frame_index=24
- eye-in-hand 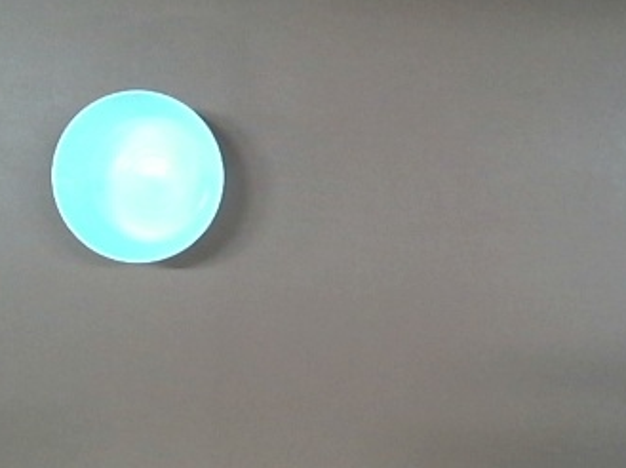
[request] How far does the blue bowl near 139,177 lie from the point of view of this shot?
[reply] about 551 millimetres
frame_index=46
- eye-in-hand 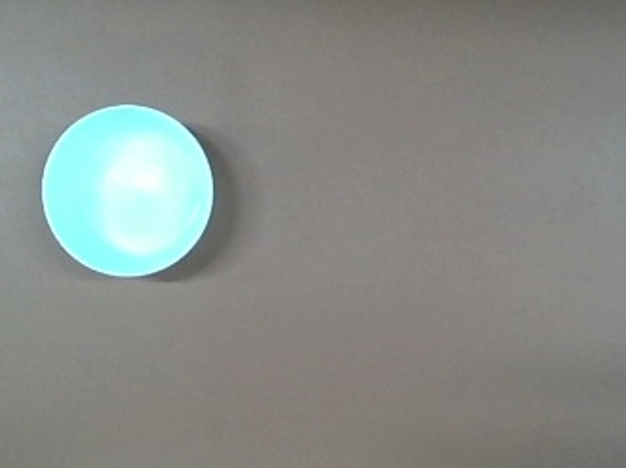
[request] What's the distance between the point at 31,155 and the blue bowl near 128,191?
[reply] about 81 millimetres
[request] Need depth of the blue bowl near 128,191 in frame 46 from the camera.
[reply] about 554 millimetres
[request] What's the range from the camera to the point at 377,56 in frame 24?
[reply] about 552 millimetres
